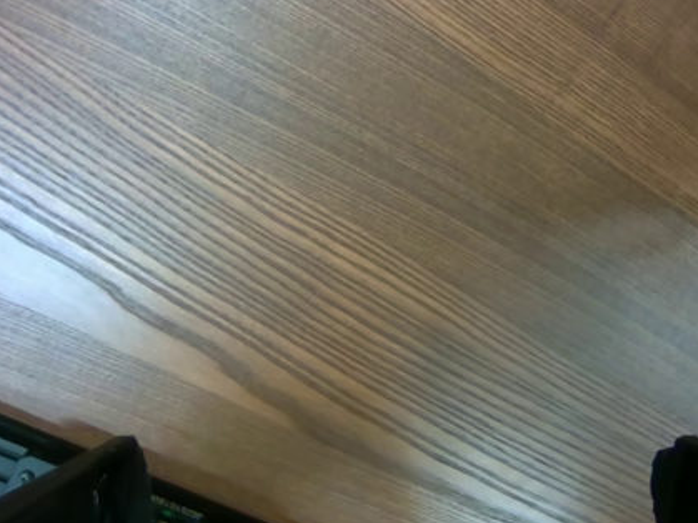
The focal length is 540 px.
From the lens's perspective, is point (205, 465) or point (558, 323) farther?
point (205, 465)

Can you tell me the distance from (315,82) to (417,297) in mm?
146

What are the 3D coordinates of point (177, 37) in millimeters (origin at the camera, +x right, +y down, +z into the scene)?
(-94, -124, 313)

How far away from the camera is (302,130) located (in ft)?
1.067

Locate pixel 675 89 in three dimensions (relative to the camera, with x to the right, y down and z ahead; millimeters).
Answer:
(199, -106, 310)

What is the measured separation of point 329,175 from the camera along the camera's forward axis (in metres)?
0.332

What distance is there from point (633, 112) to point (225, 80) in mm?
244

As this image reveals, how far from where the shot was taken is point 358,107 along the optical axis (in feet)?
1.052

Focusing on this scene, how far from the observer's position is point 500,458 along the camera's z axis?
0.385m

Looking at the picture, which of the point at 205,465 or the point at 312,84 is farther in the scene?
the point at 205,465

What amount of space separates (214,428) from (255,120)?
0.209 meters

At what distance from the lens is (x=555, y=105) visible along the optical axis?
31.6 cm

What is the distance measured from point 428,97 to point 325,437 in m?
0.238

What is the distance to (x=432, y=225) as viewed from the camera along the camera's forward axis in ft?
1.111

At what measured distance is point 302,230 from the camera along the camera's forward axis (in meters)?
0.342

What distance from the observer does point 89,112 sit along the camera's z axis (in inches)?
12.86

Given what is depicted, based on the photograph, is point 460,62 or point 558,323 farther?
point 558,323

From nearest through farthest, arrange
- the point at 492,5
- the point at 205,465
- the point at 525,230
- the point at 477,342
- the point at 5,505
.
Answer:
the point at 5,505
the point at 492,5
the point at 525,230
the point at 477,342
the point at 205,465

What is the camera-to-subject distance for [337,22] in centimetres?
30.8

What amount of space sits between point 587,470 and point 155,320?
0.326 m

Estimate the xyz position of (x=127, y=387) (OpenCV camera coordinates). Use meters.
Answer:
(-0.146, 0.084, 0.375)

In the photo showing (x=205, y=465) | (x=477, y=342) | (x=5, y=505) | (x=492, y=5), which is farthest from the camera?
(x=205, y=465)

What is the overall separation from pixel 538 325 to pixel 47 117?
325 millimetres
